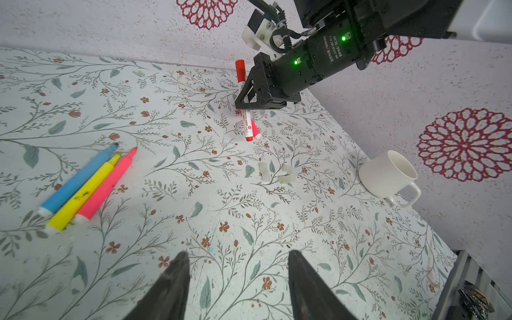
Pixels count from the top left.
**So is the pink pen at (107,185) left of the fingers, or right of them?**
Left, as far as I can tell.

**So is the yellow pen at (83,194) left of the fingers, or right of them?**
Left, as far as I can tell.

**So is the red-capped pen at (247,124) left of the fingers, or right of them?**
Right, as far as I can tell.

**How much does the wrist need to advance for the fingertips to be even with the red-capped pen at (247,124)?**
I'd say 29.6 cm.

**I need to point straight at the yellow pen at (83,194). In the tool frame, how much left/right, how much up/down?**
The gripper should go 19.9 cm to the left and 5.4 cm down.

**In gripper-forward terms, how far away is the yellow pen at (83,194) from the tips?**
Roughly 12.6 cm.

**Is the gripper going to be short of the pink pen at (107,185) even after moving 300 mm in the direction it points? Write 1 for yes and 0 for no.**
0

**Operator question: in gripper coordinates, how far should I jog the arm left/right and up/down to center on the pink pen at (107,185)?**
To center the pink pen at (107,185) on the tool axis, the gripper moves 18.1 cm to the left and 5.5 cm down.

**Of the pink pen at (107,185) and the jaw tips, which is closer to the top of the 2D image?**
The pink pen at (107,185) is nearer the top of the 2D image than the jaw tips.

